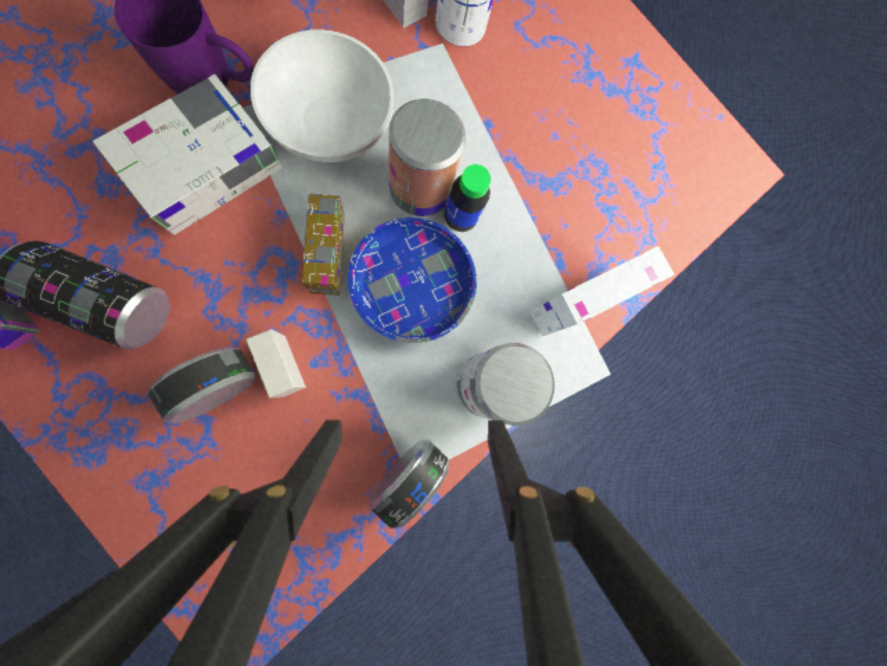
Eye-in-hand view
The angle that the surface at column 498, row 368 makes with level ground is 0°.
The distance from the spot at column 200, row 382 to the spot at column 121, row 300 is 11 cm.
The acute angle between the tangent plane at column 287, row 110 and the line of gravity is 58°.
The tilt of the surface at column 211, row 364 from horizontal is 37°.
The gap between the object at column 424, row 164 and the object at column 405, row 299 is 1 cm.
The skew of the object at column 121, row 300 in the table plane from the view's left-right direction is 22°.
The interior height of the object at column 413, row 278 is 2 cm.
